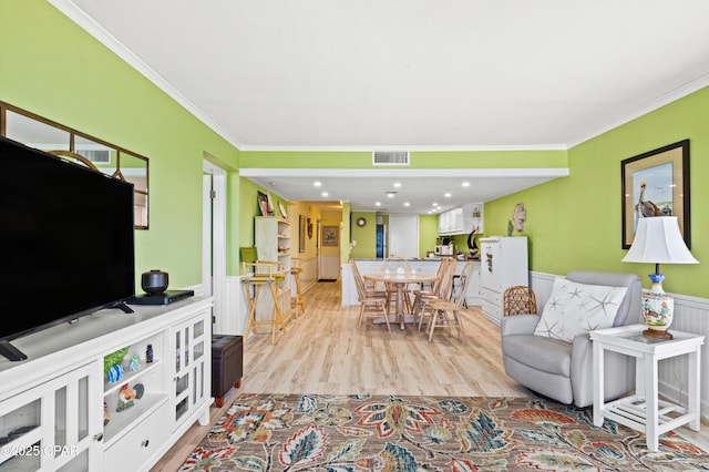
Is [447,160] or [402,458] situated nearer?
[402,458]

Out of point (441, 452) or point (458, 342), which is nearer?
point (441, 452)

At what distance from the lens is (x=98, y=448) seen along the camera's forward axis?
4.44 ft

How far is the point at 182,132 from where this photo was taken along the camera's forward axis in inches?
116

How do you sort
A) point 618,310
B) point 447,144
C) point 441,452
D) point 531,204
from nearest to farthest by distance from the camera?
point 441,452, point 618,310, point 447,144, point 531,204

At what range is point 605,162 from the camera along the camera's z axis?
358 centimetres

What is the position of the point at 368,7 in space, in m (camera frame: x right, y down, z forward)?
(0.07, -1.16, 1.75)

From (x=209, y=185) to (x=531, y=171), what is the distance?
12.9 ft

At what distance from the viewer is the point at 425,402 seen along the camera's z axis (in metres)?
2.67

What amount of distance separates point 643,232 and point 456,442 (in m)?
1.96

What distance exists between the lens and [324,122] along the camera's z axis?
11.3ft

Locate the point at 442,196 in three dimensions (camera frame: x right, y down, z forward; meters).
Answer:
(1.65, -0.74, 6.48)

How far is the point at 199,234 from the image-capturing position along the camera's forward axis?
3189 millimetres

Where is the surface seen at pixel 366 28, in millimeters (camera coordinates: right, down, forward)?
(65, -1159, 1931)

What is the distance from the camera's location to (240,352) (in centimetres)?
294

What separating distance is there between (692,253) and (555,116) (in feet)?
5.16

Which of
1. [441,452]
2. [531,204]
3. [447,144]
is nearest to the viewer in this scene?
[441,452]

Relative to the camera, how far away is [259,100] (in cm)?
293

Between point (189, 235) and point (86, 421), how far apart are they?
1.86 metres

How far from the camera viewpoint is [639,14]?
182cm

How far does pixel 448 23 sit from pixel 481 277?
4934 millimetres

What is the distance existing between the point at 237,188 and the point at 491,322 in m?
4.24

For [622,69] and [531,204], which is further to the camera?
[531,204]
